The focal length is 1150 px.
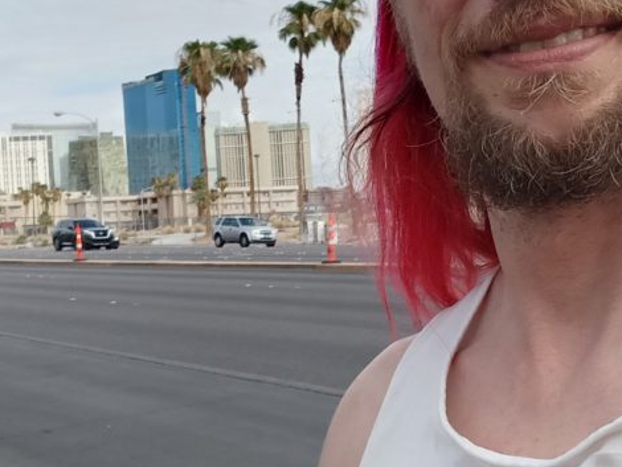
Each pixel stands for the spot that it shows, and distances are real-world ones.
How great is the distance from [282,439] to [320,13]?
4004 centimetres

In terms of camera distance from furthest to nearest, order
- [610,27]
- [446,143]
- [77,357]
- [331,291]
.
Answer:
[331,291] → [77,357] → [446,143] → [610,27]

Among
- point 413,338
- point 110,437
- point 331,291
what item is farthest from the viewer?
point 331,291

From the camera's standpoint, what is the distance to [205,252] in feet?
143

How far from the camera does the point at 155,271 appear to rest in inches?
1184

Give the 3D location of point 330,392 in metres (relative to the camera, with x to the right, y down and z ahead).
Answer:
(0.16, 1.31, 9.57)

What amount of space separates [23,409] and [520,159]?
927 cm

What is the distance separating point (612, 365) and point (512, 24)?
371mm

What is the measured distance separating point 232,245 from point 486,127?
45822 millimetres

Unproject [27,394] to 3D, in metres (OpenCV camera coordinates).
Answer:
(-2.59, 1.48, 10.66)

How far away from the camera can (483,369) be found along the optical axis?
142 cm

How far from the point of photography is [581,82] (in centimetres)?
117

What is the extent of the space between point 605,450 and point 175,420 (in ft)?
26.6

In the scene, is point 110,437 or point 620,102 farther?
point 110,437

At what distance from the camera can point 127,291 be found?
22472 mm

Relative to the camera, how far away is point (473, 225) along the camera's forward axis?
1.70 metres

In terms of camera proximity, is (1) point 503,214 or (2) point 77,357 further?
(2) point 77,357

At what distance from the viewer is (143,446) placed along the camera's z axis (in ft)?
26.7

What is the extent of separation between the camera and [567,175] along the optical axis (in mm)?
1191

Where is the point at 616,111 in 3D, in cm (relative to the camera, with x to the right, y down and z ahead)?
(31, -12, 117)

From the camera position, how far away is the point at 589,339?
126cm

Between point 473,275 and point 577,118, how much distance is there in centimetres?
56

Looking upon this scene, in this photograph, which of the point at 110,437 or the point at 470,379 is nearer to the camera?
the point at 470,379
